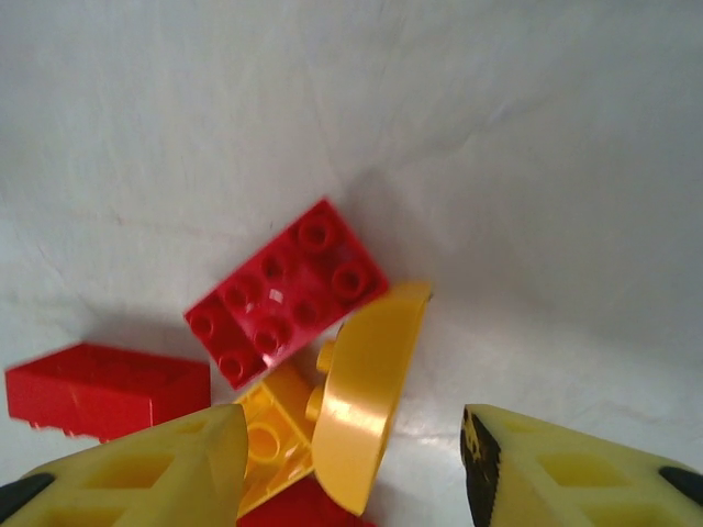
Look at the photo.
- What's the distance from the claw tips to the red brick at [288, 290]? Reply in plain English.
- I estimate 49 millimetres.
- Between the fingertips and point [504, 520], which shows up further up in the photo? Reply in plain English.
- In the photo, the fingertips appear further up.
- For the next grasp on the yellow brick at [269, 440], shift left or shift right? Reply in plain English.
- From what I can see, left.
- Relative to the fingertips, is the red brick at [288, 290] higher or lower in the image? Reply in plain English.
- The red brick at [288, 290] is higher in the image.
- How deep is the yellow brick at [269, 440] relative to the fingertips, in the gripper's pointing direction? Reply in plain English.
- 31 millimetres along the approach axis.
